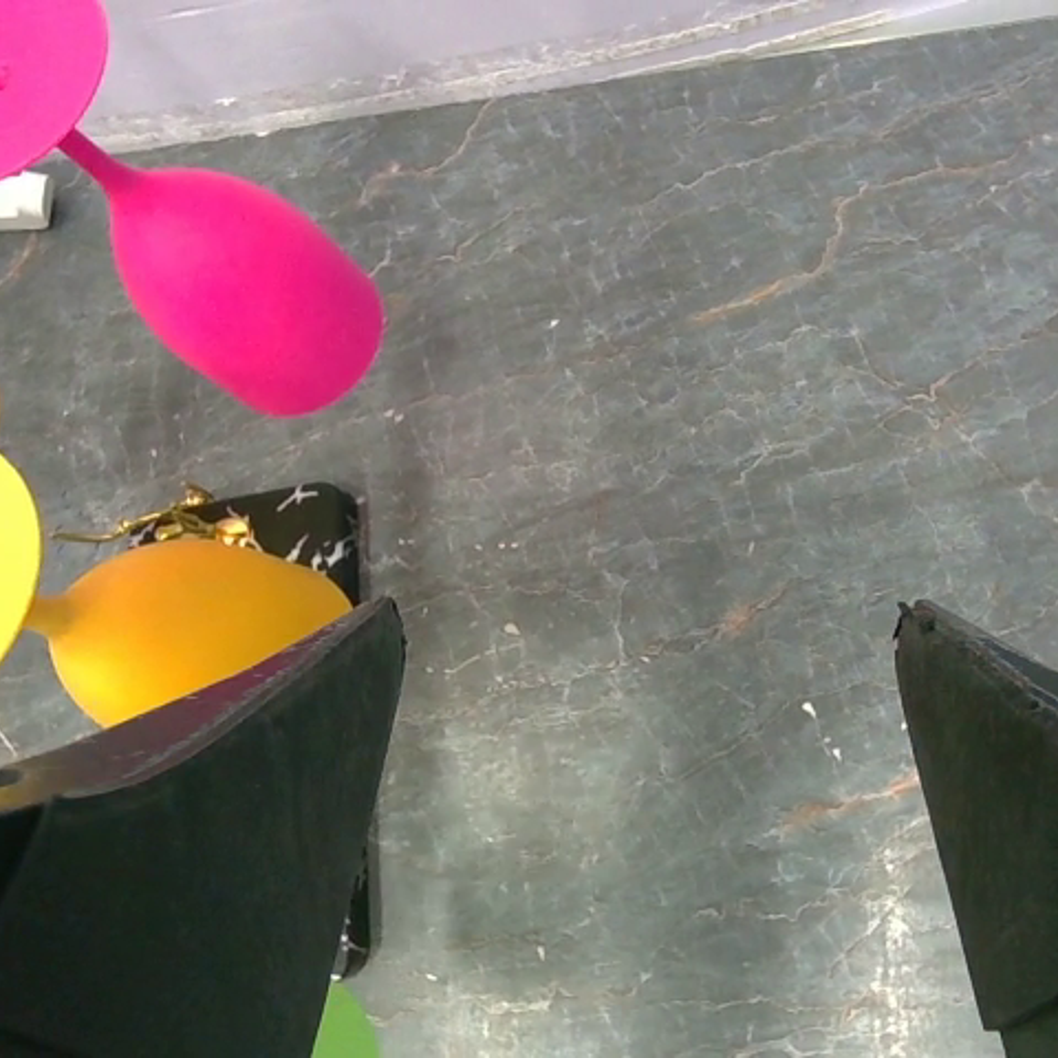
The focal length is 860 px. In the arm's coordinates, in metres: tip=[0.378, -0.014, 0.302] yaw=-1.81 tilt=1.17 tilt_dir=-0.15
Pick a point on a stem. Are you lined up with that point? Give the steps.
Stem: pixel (111, 175)
Going straight down, the gripper lands at: (771, 719)
Offset right in the image ≈ -0.192 m
Offset up in the image ≈ 0.164 m
Image right, in the arm's axes = (cos(yaw), sin(yaw)) = (cos(-1.81), sin(-1.81)) = (-0.237, -0.972)
Image up, in the arm's axes = (-sin(yaw), cos(yaw)) = (0.972, -0.237)
Move = offset right × image right + offset up × image up = -0.192 × (-0.237, -0.972) + 0.164 × (0.972, -0.237) = (0.205, 0.148) m
New position = tip + move = (0.378, -0.014) + (0.205, 0.148) = (0.583, 0.134) m
Distance to move = √(0.205² + 0.148²) = 0.253 m
Lined up (within 0.02 m)? 0.253 ≥ 0.02, so no
